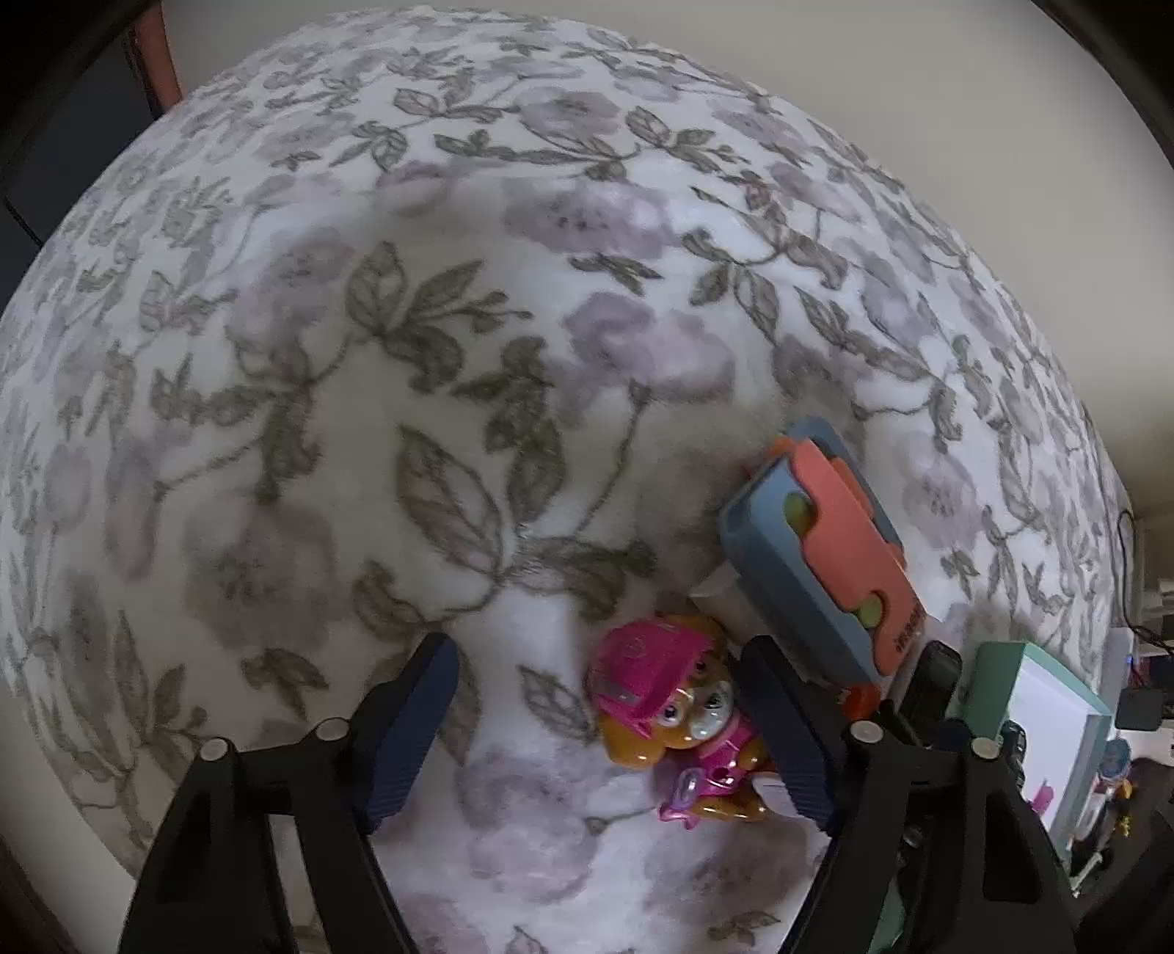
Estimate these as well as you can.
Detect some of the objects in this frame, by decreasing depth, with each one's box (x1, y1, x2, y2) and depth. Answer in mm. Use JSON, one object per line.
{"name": "black plastic part", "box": [898, 640, 962, 740], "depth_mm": 108}
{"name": "blue and orange toy", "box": [719, 418, 925, 687], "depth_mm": 106}
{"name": "pink puppy toy figure", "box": [588, 617, 768, 829], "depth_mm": 105}

